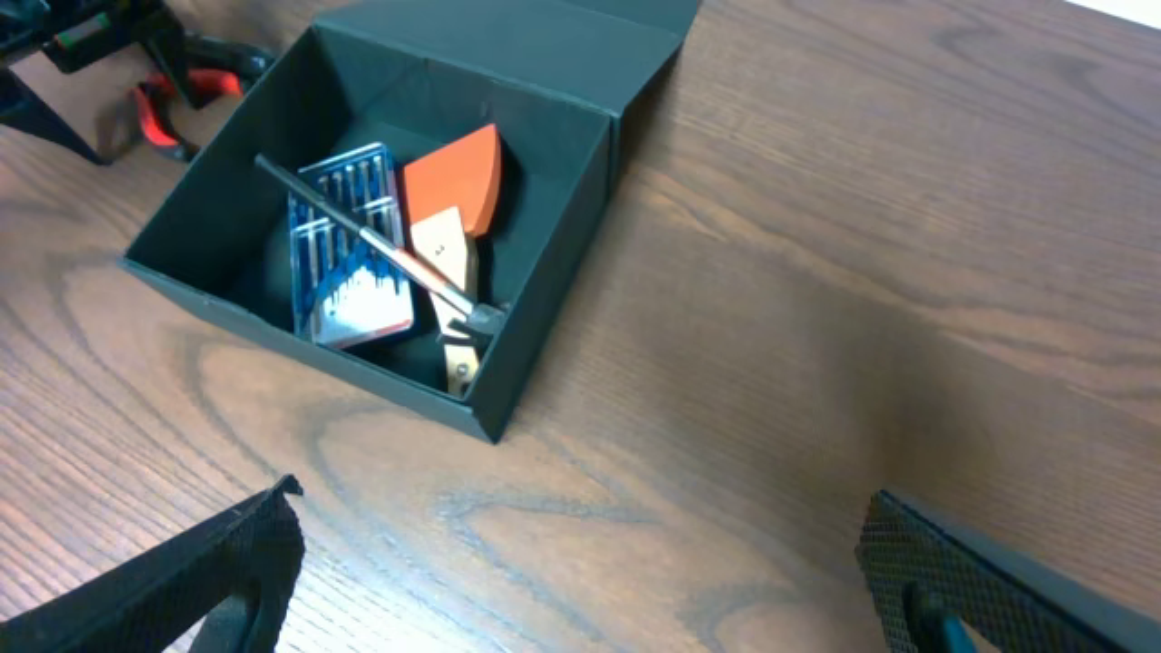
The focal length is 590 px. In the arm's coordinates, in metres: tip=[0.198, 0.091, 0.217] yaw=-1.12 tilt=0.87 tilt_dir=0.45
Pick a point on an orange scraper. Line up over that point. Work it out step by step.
Orange scraper: pixel (454, 178)
Spot straight below the gripper: (576, 584)
Gap right in the image ~ -0.077 m
Gap up in the image ~ 0.227 m
Image right, in the arm's axes = (cos(yaw), sin(yaw)) = (cos(-1.12), sin(-1.12)) = (0.436, -0.900)
Image up, in the arm's axes = (-sin(yaw), cos(yaw)) = (0.900, 0.436)
Move = gap right * image right + gap up * image up = -0.077 * (0.436, -0.900) + 0.227 * (0.900, 0.436) = (0.171, 0.168) m
New position = tip + move = (0.198, 0.091) + (0.171, 0.168) = (0.369, 0.259) m
Length of the move = sqrt(0.171**2 + 0.168**2) = 0.240 m
Lined up to begin with (within 0.02 m)? 0.240 >= 0.02, so no
